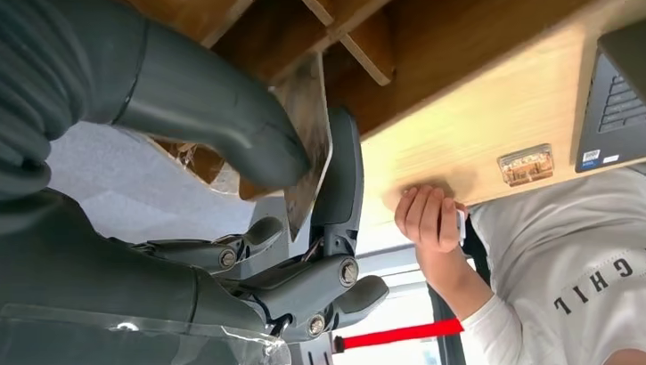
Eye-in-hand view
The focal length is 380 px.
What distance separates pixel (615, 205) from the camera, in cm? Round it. I'd estimate 74 centimeters.
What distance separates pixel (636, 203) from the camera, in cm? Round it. I'd estimate 74 centimeters.
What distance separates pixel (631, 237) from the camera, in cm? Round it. I'd estimate 71 centimeters.
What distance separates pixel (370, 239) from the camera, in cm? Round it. I'd estimate 319 centimeters.
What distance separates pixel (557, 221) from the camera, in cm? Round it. I'd estimate 77 centimeters.
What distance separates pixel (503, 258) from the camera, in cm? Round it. I'd estimate 84 centimeters.
